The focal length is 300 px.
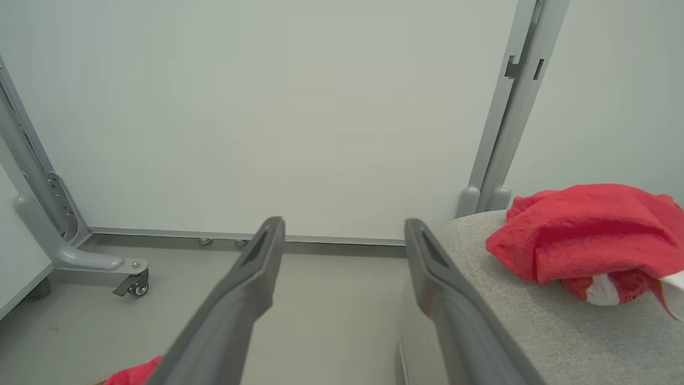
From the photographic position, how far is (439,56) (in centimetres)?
54.5

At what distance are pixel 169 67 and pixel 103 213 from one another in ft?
1.427

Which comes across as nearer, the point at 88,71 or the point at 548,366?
the point at 548,366

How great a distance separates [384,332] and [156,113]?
2.116ft

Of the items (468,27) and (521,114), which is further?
(521,114)

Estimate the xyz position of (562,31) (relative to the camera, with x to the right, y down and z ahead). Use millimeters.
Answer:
(380, -278, 520)

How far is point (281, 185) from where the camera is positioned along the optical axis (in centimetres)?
67.9

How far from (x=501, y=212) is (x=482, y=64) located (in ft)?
0.976

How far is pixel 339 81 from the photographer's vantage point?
567mm

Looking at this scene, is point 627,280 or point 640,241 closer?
point 640,241

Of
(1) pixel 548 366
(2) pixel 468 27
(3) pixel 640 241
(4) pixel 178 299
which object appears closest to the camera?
(3) pixel 640 241

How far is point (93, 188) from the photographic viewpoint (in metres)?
0.687

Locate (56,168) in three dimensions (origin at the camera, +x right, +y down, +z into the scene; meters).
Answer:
(-0.663, -0.057, 0.661)

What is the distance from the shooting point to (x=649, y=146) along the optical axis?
61.3cm

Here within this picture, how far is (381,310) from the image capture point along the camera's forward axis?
659mm

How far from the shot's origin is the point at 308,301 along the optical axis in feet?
2.210

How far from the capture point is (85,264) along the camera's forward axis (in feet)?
2.069

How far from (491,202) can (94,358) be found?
34.53 inches

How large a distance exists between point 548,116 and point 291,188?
544 millimetres

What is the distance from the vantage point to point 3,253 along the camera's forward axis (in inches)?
20.63

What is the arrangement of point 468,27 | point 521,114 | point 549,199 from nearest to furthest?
point 549,199, point 468,27, point 521,114

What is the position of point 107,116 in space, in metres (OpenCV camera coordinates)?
(-0.485, -0.158, 0.601)

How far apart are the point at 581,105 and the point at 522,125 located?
0.111 meters
